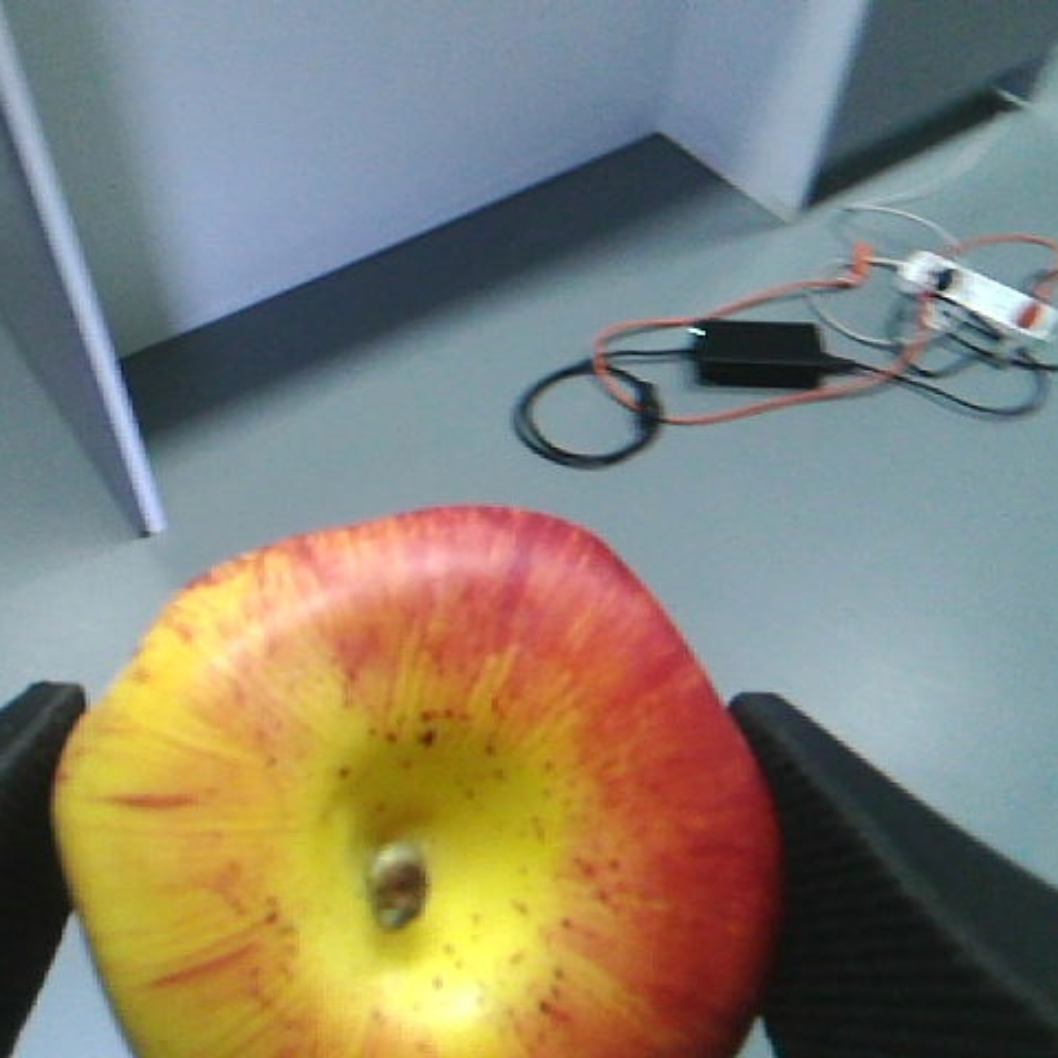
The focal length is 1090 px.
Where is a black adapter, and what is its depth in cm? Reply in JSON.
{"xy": [754, 353], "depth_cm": 152.2}
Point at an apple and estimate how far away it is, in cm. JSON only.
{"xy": [411, 792], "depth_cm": 9.8}
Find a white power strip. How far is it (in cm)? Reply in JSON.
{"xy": [1003, 309], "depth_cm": 161.8}
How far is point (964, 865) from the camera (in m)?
0.083
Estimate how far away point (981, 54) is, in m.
1.817
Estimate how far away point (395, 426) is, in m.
1.488
